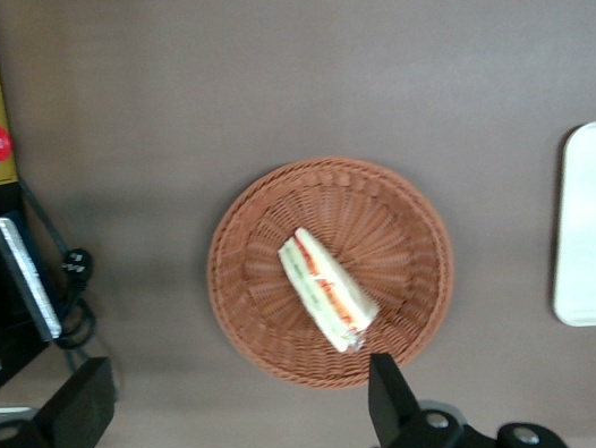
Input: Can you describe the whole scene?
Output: A round woven basket sits on a plain greyish surface with a wrapped, sandwich-like item inside it. Part of a pale, rounded-corner object shows at the right edge, and black cables and a yellow item with a red button are at the left. Dark gripper parts are visible along the bottom.
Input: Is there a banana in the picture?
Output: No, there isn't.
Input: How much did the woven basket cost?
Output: The photo doesn't show what the basket cost, so I can't tell.
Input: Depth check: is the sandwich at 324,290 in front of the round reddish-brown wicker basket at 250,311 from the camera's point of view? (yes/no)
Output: Yes
